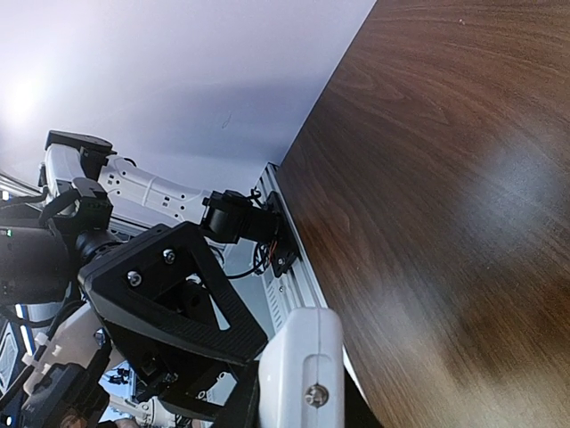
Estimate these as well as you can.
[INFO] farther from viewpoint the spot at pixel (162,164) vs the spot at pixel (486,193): the spot at pixel (162,164)
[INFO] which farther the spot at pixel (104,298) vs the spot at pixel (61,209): the spot at pixel (61,209)
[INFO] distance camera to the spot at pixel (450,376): 209 mm
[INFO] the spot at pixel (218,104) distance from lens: 614 mm
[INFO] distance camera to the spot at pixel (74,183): 229 mm
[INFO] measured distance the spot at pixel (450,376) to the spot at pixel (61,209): 364 mm
